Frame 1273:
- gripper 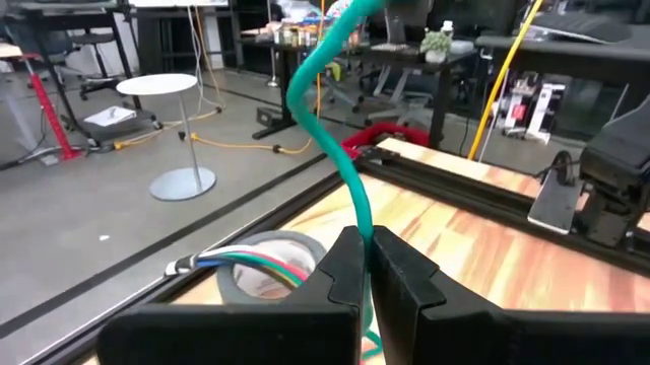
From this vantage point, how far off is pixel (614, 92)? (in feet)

9.7 ft

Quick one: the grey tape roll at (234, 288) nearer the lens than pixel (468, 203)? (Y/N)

Y

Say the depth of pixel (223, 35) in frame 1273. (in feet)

15.6 ft

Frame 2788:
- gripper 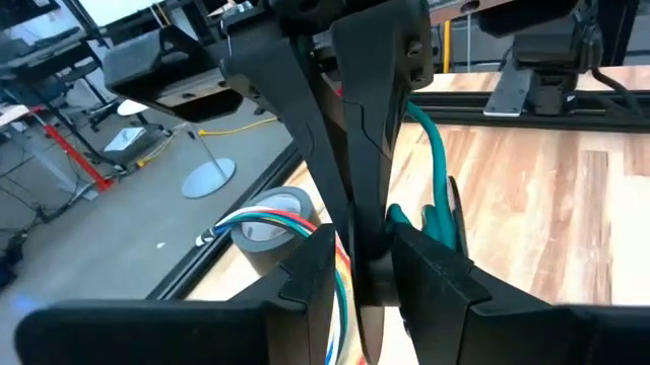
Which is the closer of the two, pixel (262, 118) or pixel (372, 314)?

pixel (372, 314)

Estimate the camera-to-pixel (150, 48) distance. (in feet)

0.4 ft

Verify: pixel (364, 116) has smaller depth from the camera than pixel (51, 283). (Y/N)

Y

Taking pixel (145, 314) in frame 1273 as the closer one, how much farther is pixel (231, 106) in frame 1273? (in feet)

11.8 ft

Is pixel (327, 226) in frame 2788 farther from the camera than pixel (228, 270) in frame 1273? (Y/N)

N

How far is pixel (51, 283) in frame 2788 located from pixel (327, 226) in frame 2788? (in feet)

8.4 ft

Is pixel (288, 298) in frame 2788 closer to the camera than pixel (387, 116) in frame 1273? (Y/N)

Y

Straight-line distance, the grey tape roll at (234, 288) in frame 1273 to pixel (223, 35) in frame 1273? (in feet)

17.1 ft

